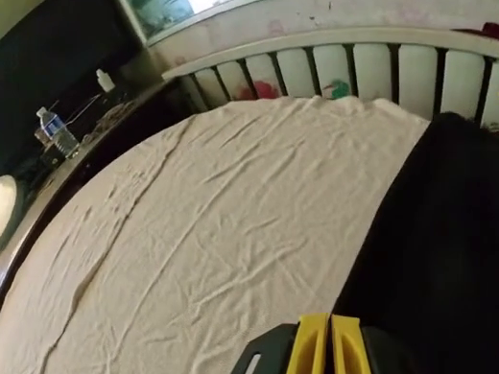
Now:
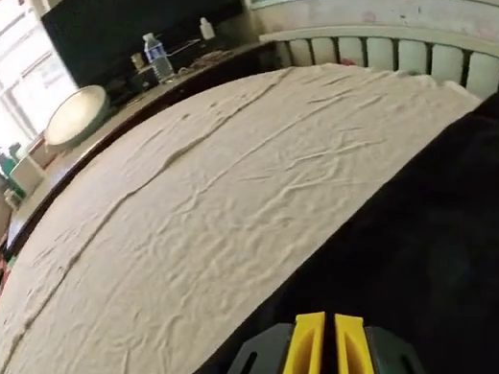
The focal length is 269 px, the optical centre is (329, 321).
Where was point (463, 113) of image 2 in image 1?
[405, 156]
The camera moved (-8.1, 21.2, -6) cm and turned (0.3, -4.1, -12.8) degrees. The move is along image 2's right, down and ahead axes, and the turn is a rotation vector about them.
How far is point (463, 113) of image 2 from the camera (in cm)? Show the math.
In image 1: (405, 156)
Lens distortion: too large to triangulate
Estimated depth ≈ 43.1 cm
